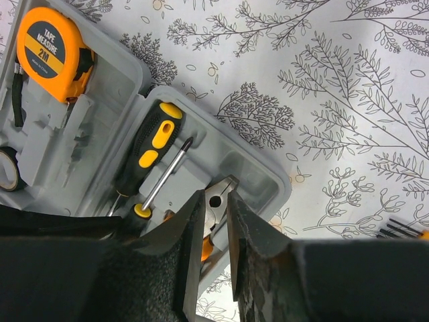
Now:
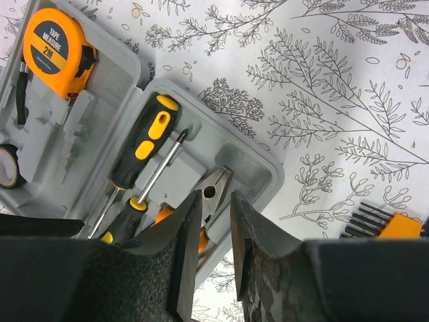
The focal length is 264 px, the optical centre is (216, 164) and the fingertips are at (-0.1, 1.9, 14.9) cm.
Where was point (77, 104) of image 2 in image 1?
[76, 108]
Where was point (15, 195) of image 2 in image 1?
[17, 198]
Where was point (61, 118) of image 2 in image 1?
[60, 122]
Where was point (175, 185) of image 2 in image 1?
[180, 193]
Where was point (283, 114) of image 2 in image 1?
[315, 124]
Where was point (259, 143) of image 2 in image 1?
[285, 153]
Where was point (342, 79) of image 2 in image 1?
[382, 91]
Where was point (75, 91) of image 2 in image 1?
[74, 95]
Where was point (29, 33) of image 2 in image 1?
[23, 34]
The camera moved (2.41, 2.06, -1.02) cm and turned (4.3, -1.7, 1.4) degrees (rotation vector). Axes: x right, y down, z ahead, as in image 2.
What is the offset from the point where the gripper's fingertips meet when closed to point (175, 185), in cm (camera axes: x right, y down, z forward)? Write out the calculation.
Same point in image 1: (180, 193)
Lens distortion: small
Corrected for the turn = (180, 193) rotated by (-4.3, 1.7, -1.4) degrees = (189, 214)
Shift in y = 214 - 185 = 29 px
Pixels from centre = 214 - 164 = 50 px
Depth = (focal length × move down - pixels from centre × move ahead) / shift = (264 × 2.06 - 50 × (-1.02)) / 29 = (543.84 - (-51)) / 29 = 594.84 / 29 = 20.5 cm
Right of the camera = (x - centre x) × depth / focal length = (175 - 216) × 20.5 / 264 = -3.2 cm
Down from the camera = (y - centre y) × depth / focal length = (185 - 164) × 20.5 / 264 = 1.6 cm
Offset = (right, down, depth) - fingertips = (-3.2, 1.6, 20.5) - (-0.1, 1.9, 14.9) = (-3.1, -0.3, 5.6) cm
If I closed now, would that point be between the fingertips? no
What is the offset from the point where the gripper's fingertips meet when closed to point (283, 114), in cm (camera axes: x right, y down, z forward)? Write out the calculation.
Same point in image 1: (315, 124)
Lens distortion: small
Corrected for the turn = (315, 124) rotated by (-4.3, 1.7, -1.4) degrees = (322, 141)
Shift in x = 322 - 283 = 39 px
Pixels from centre = 322 - 216 = 106 px
Depth = (focal length × move right - pixels from centre × move ahead) / shift = (264 × 2.41 - 106 × (-1.02)) / 39 = (636.24 - (-108.12)) / 39 = 744.36 / 39 = 19.1 cm
Right of the camera = (x - centre x) × depth / focal length = (283 - 216) × 19.1 / 264 = 4.8 cm
Down from the camera = (y - centre y) × depth / focal length = (114 - 164) × 19.1 / 264 = -3.6 cm
Offset = (right, down, depth) - fingertips = (4.8, -3.6, 19.1) - (-0.1, 1.9, 14.9) = (4.9, -5.5, 4.2) cm
If I closed now, would that point be between the fingertips? no
